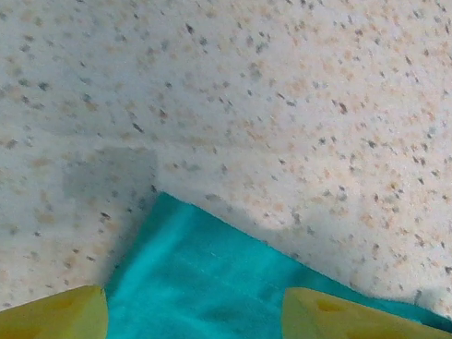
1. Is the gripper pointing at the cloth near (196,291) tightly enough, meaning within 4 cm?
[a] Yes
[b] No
a
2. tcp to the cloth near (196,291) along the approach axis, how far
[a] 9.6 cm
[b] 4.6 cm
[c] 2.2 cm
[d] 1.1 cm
c
